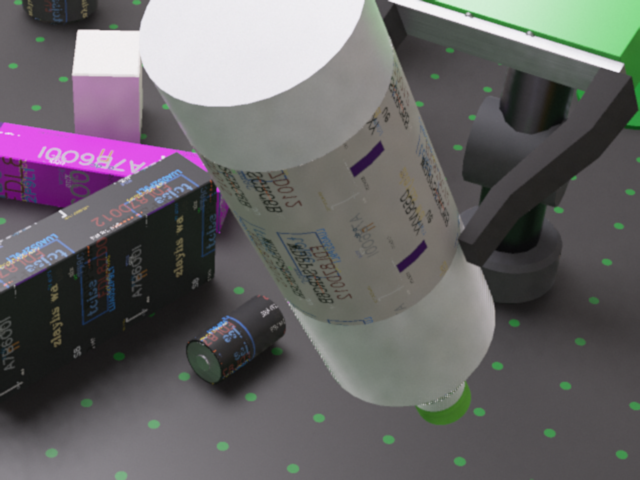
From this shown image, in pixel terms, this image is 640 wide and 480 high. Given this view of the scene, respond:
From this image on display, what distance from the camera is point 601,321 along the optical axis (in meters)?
1.027

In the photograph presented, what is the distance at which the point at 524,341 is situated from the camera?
100.5 cm

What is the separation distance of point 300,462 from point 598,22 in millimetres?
357

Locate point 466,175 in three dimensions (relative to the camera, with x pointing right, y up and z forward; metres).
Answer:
(0.098, 0.043, 0.991)

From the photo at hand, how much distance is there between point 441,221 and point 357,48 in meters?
0.121

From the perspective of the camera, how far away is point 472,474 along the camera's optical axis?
908 millimetres

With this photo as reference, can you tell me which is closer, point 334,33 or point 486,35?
point 334,33

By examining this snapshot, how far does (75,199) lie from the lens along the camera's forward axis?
3.536ft

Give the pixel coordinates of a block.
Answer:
[108,85]

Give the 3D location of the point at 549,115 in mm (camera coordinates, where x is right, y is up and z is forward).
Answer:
(149, 81, 963)

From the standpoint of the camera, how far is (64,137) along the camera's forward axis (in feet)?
3.570

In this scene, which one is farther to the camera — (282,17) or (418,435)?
(418,435)

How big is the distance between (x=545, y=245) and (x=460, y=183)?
129mm

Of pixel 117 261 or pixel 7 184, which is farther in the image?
pixel 7 184

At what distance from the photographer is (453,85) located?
1.249 m

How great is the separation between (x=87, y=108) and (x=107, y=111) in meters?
0.015

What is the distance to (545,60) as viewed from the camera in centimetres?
68.8

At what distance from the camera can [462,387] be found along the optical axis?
767 mm

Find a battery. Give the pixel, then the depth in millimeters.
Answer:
[235, 339], 944 millimeters
